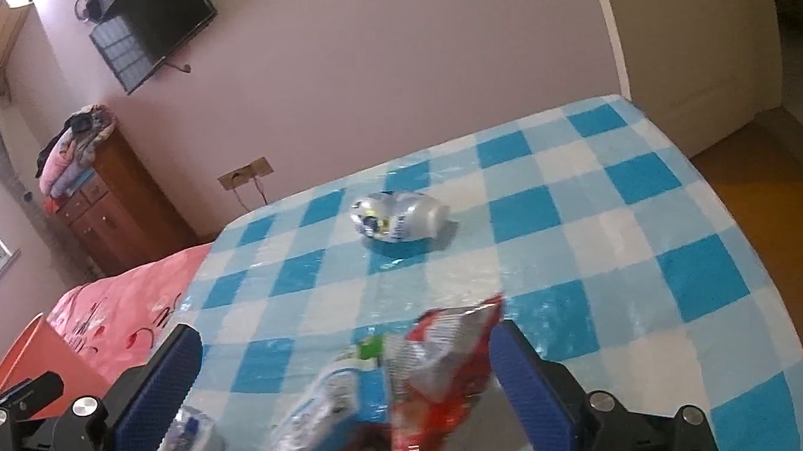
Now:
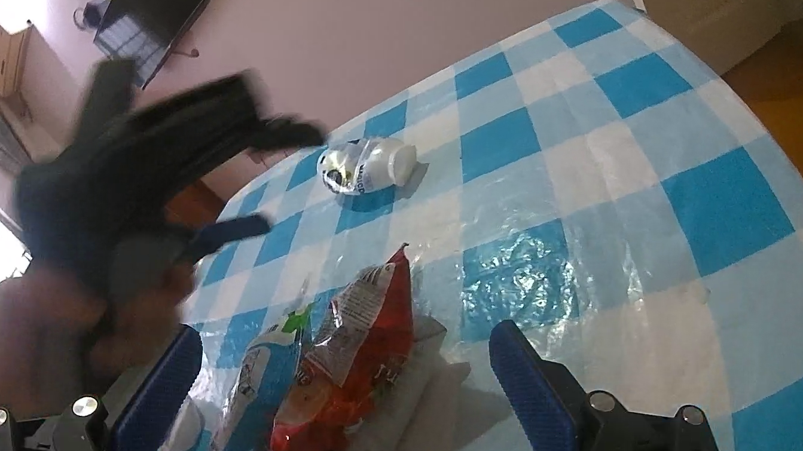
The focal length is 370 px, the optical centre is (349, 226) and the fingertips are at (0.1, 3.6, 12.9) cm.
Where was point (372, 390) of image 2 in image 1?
[464, 404]
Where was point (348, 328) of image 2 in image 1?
[452, 354]
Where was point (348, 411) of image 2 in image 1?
[445, 422]
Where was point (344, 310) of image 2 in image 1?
[450, 339]
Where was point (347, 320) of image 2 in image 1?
[452, 347]
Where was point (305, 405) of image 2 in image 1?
[414, 419]
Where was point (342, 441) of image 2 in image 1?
[439, 448]
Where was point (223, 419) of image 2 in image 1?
[293, 440]
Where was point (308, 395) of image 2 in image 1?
[413, 411]
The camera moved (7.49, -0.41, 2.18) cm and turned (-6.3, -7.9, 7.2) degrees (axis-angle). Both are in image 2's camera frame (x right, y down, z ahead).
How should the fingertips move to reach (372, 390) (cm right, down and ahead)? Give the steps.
In image 1: (464, 404)
Lens distortion: too large to triangulate
Depth ≈ 13.0 cm
Right of the camera ≈ 0.8 cm
Down from the camera ≈ 6.2 cm
From the fingertips = (right, down, depth) - fingertips = (0.8, 6.2, 13.0) - (0.1, 3.6, 12.9) = (0.7, 2.6, 0.1) cm
Between the fingers? no
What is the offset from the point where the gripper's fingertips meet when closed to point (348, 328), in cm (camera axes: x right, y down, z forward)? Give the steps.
In image 1: (452, 354)
Lens distortion: small
Without the rotation = (452, 354) rotated by (6.3, 7.9, -7.2) degrees = (519, 298)
Shift in x = 519 - 348 = 171 px
Pixels from centre = 519 - 349 = 170 px
Depth = (focal length * move right - pixels from centre * move ahead) / shift = (370 * 7.49 - 170 * 2.18) / 171 = (2771.3 - 370.6) / 171 = 2400.7 / 171 = 14.0 cm
Right of the camera = (x - centre x) * depth / focal length = (348 - 349) * 14.0 / 370 = 0.0 cm
Down from the camera = (y - centre y) * depth / focal length = (328 - 226) * 14.0 / 370 = 3.9 cm
From the fingertips = (right, down, depth) - fingertips = (0.0, 3.9, 14.0) - (0.1, 3.6, 12.9) = (-0.1, 0.3, 1.1) cm
Between the fingers? maybe
